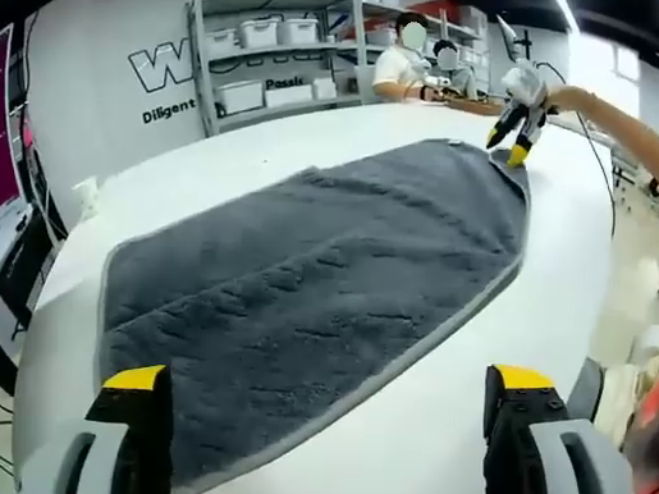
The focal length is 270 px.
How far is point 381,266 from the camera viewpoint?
0.23 m

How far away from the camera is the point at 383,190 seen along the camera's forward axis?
362mm

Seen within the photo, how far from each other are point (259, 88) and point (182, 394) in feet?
8.24

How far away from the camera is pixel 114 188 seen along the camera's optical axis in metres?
0.61

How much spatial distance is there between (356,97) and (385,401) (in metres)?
2.79

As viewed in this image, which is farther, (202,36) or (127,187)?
(202,36)

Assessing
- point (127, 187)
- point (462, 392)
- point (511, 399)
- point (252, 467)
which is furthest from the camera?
point (127, 187)

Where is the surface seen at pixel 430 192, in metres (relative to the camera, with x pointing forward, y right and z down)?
(0.348, 0.138, -0.074)

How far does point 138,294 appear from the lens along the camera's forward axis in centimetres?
22.0

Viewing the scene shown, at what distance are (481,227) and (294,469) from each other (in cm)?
28.8

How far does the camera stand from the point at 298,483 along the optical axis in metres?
0.10

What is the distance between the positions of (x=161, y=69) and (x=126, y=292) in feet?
8.66

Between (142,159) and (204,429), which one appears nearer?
(204,429)

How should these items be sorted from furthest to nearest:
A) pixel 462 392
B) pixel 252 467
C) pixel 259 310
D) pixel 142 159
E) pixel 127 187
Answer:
pixel 142 159 > pixel 127 187 > pixel 259 310 > pixel 462 392 > pixel 252 467

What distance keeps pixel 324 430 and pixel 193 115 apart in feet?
9.14

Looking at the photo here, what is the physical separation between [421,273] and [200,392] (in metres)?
0.20

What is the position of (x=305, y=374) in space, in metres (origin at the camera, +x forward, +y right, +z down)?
(0.155, -0.015, 0.079)

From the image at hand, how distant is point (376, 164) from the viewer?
1.487 ft

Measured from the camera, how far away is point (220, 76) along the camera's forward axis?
2.10 metres

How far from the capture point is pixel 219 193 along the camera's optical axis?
0.42 metres

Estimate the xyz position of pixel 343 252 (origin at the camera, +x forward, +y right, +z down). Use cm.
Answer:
(25.2, 1.3, 0.5)

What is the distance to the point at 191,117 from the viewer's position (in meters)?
2.16

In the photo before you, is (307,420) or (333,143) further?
(333,143)
